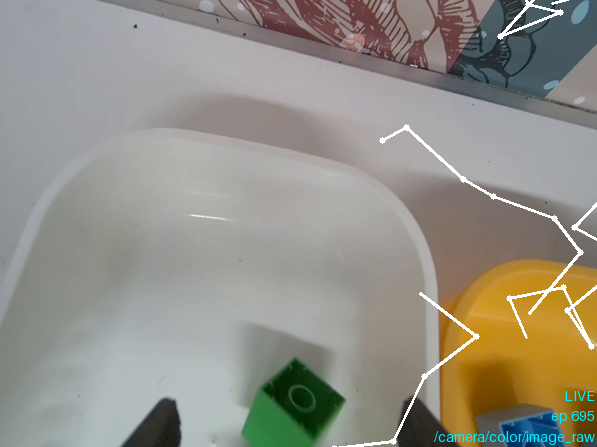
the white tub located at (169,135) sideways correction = Left: 4.9 centimetres.
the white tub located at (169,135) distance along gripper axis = 8.9 centimetres.
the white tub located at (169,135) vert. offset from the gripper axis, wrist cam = Up: 5.0 centimetres.
